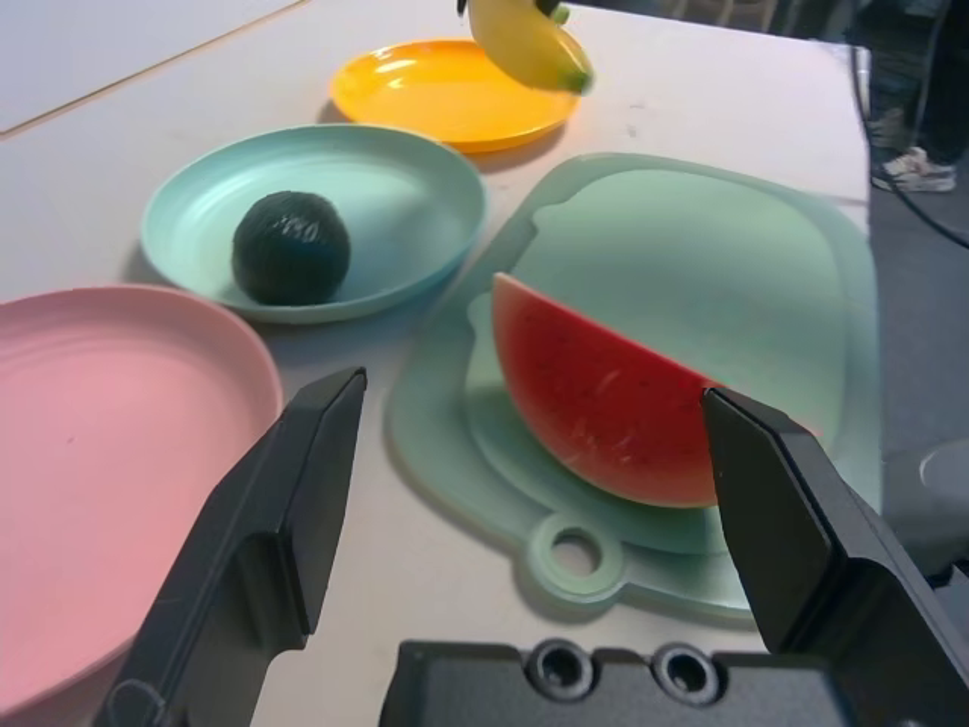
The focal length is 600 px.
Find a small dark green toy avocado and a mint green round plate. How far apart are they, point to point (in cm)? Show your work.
Small dark green toy avocado: at (291, 241), depth ≈ 28.3 cm
Mint green round plate: at (409, 197), depth ≈ 38.5 cm
Difference across the image ≈ 6.6 cm
Depth difference = 38.5 - 28.3 = 10.2 cm
Straight-line distance = √(difference across the image² + depth difference²) = √(6.6² + 10.2²) = 12.1 cm
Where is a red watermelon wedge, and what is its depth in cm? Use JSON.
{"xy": [613, 408], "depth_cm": 21.0}
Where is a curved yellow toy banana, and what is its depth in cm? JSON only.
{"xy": [523, 41], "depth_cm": 30.2}
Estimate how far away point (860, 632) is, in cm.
7.8
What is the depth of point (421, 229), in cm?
35.9
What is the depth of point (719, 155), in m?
0.43
